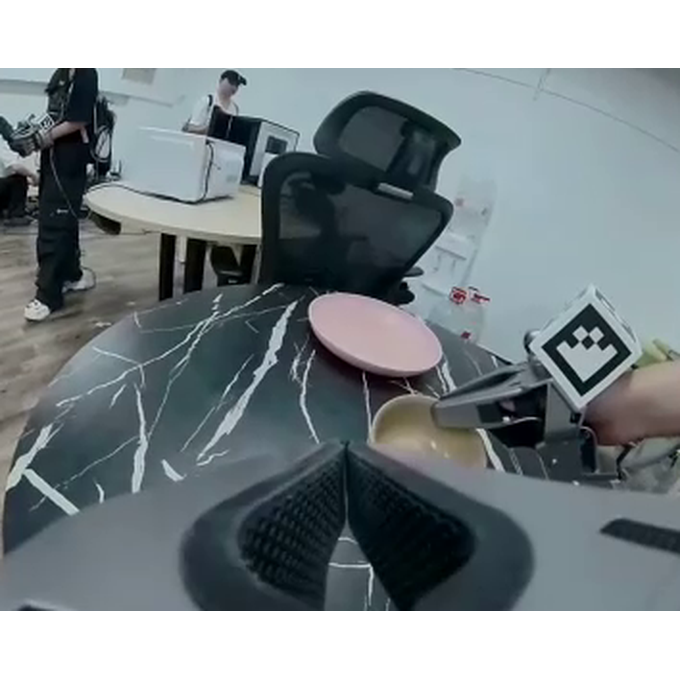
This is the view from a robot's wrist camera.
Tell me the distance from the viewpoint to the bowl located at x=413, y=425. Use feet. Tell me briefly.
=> Approximately 1.0ft.
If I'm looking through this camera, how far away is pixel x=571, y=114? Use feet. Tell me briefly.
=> Around 4.5ft.
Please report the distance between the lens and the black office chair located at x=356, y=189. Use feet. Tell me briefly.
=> 1.8ft from the camera.
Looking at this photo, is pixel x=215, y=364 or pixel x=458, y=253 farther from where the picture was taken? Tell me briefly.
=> The farther one is pixel x=458, y=253.
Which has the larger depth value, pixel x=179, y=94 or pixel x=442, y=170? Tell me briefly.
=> Looks like pixel x=179, y=94.
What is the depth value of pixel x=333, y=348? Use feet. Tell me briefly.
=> Its depth is about 1.4ft.
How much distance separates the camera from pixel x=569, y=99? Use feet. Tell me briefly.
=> 4.3ft from the camera.
